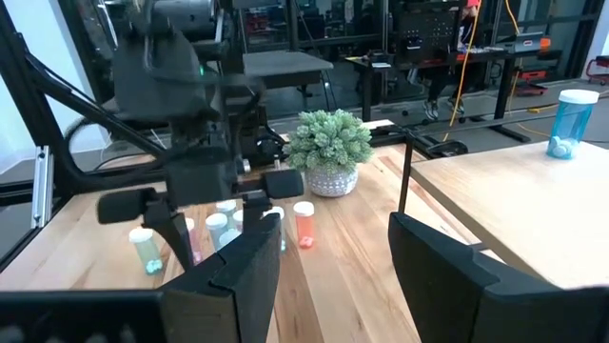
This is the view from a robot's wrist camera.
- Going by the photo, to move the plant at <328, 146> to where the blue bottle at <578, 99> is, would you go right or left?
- Right
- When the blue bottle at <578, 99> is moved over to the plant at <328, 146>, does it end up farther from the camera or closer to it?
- Farther
